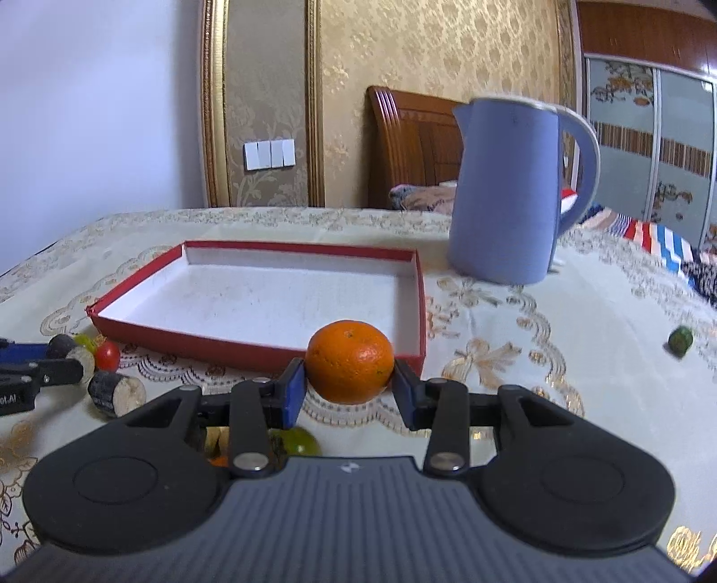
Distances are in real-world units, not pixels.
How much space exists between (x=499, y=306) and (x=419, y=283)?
9.9cm

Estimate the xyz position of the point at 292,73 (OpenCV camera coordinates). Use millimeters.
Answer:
(-189, -710, 957)

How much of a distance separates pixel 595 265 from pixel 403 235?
0.34 m

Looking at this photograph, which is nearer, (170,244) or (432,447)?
(432,447)

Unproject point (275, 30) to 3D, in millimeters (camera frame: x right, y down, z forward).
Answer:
(-241, -844, 858)

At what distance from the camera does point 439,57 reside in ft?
4.27

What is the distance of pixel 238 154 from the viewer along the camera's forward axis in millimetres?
974

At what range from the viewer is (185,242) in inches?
16.80

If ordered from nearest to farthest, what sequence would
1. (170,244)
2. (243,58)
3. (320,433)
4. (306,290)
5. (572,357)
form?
(320,433), (572,357), (306,290), (170,244), (243,58)

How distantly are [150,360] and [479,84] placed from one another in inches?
76.18

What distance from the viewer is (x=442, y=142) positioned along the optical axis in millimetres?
1365

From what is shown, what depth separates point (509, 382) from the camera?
0.777 ft

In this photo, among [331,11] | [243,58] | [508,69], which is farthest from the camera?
[508,69]

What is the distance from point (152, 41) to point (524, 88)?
7.024 feet

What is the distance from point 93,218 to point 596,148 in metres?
1.26

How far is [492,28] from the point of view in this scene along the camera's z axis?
1.40 metres

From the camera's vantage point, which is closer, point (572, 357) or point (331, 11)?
point (572, 357)

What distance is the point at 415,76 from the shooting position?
127.5 cm

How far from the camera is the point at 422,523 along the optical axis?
41 mm

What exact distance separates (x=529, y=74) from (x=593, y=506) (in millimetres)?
2561

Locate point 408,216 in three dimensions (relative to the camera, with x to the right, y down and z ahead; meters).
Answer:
(0.119, -0.134, 0.650)

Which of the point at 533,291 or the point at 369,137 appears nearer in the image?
the point at 533,291

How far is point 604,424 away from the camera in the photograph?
0.597 ft
